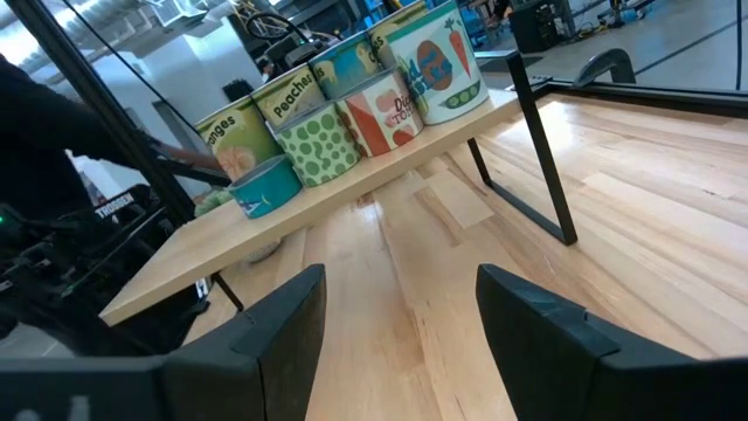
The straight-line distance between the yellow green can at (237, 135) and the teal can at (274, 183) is 86 millimetres.
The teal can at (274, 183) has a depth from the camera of 343 millimetres.
